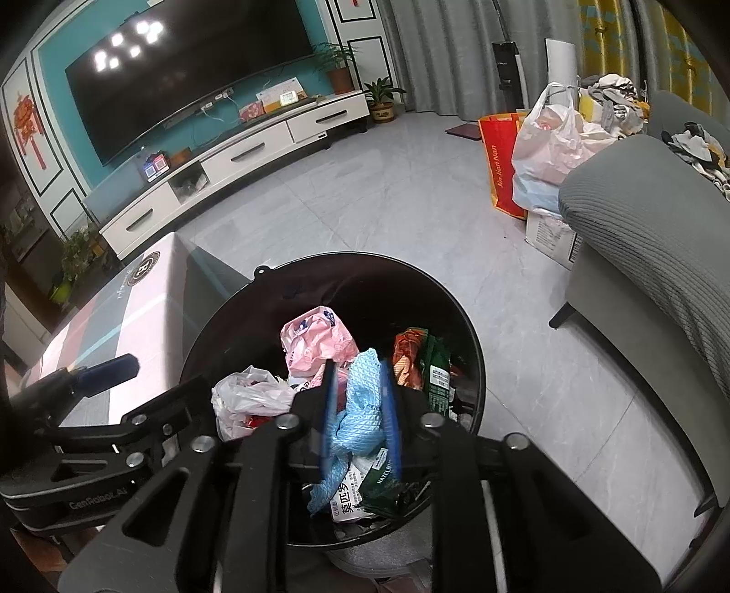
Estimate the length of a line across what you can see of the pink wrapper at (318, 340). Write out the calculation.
Physical size: about 6.1 cm
Edge pixels: (285, 353), (348, 330)
Size in pixels = sqrt((348 - 285)^2 + (353 - 330)^2) = 67 px
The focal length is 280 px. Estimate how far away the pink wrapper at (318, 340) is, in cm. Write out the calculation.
Distance from the camera = focal length * physical size / size in pixels = 280 * 6.1 / 67 = 25.5 cm
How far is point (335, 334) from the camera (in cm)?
25.1
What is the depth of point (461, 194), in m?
1.030
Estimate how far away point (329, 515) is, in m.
0.181
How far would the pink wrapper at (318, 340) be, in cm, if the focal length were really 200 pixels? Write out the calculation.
Distance from the camera = focal length * physical size / size in pixels = 200 * 6.1 / 67 = 18.2 cm
